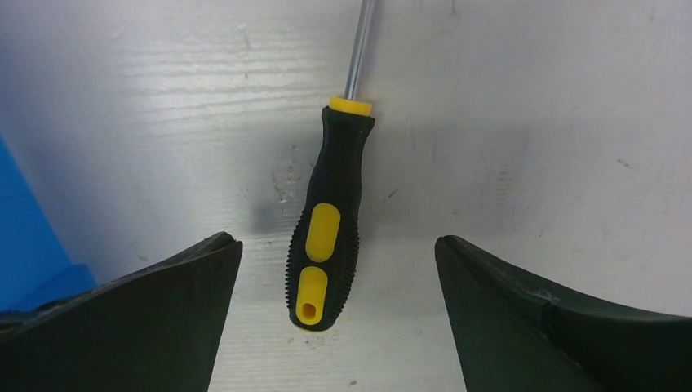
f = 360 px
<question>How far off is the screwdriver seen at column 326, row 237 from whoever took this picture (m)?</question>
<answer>About 0.142 m.</answer>
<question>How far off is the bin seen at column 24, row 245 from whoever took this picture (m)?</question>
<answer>About 0.151 m.</answer>
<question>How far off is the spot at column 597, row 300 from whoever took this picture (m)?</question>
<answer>About 0.077 m.</answer>
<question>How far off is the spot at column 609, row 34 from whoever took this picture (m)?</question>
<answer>About 0.141 m.</answer>
